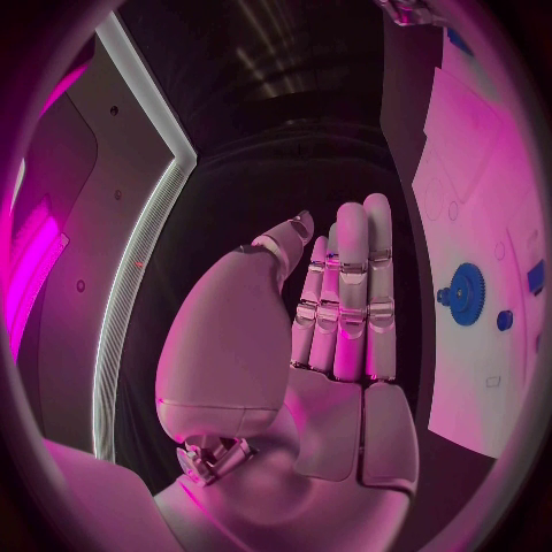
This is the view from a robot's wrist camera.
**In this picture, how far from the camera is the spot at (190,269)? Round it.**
76 cm

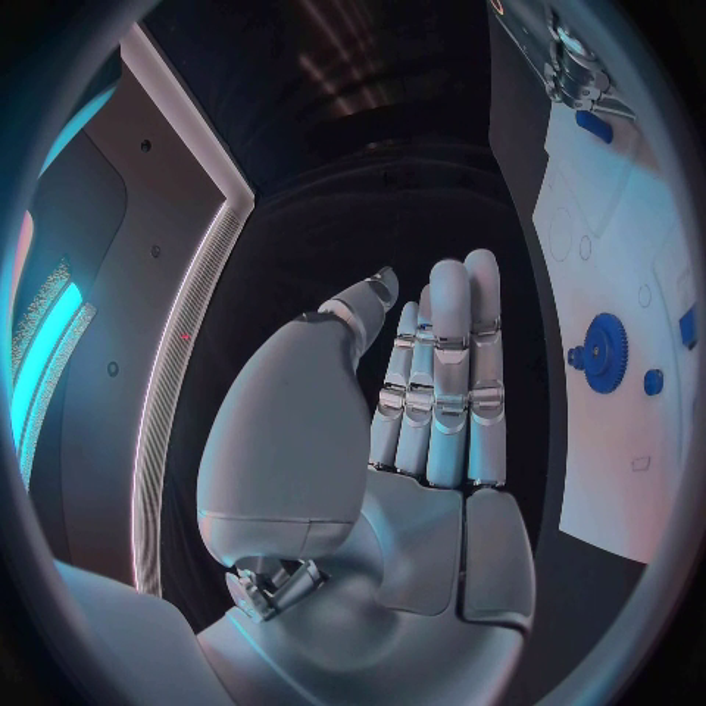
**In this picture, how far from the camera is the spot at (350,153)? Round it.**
87 cm

